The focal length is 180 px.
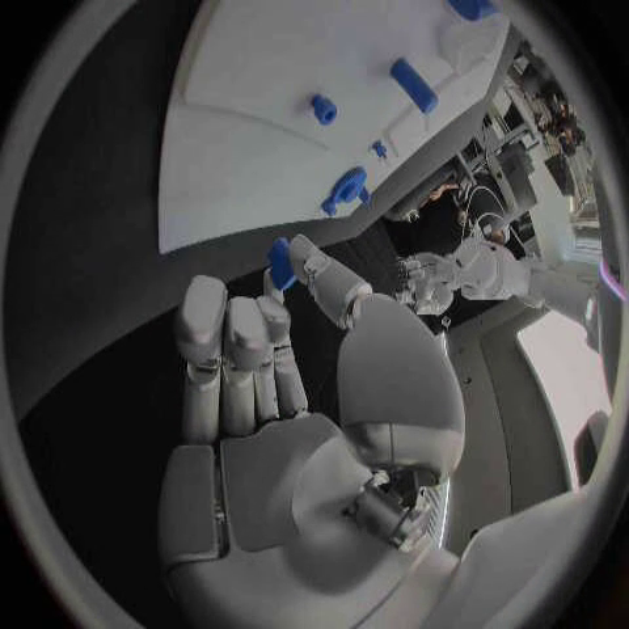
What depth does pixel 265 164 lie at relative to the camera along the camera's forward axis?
0.124 metres

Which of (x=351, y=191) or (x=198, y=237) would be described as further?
(x=351, y=191)

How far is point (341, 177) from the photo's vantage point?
0.216 m

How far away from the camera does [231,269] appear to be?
0.852 ft

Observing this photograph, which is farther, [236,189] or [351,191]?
[351,191]

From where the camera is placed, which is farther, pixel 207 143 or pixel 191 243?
pixel 191 243

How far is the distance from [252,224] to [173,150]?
5.09 inches

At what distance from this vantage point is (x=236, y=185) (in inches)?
4.86

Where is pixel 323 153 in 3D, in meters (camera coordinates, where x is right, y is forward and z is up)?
(0.014, 0.153, 0.131)

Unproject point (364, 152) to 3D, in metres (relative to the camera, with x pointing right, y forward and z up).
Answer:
(0.073, 0.190, 0.170)

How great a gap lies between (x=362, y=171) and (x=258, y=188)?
15.9 cm

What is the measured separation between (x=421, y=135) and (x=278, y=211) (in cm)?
26.2

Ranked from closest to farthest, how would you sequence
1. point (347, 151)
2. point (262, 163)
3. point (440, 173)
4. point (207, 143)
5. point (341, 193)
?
point (207, 143) < point (262, 163) < point (347, 151) < point (341, 193) < point (440, 173)

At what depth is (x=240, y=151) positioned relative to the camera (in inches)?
3.81

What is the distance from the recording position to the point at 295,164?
0.145m

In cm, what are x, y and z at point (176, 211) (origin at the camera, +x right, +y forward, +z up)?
(-9.7, 9.9, 6.0)

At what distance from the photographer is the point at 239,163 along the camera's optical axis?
0.106 meters

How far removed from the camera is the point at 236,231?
0.182m

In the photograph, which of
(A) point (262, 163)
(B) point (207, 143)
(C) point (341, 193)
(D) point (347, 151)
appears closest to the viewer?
(B) point (207, 143)

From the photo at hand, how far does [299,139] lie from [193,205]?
0.309 ft

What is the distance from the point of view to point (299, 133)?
11.2 centimetres

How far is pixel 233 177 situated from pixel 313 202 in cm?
14.9
